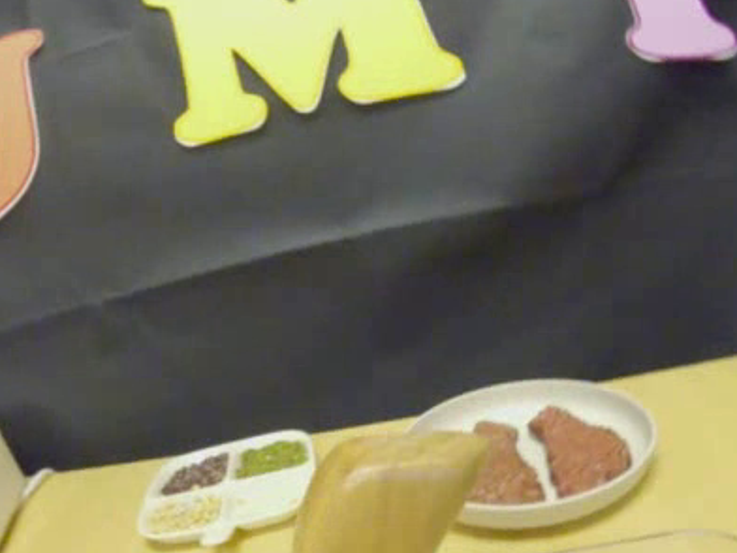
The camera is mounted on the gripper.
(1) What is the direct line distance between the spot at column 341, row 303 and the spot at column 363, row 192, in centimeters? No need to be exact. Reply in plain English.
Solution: 15 cm or so.
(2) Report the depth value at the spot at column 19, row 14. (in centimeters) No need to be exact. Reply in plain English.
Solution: Approximately 64 cm.
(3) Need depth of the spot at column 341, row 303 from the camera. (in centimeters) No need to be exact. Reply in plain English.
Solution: Looks like 68 cm.
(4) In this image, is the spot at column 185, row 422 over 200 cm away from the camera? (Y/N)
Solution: N.
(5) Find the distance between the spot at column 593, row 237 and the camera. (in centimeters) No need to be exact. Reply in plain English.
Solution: Somewhere near 68 cm.
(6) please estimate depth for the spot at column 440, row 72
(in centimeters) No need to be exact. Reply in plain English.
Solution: Close to 69 cm.
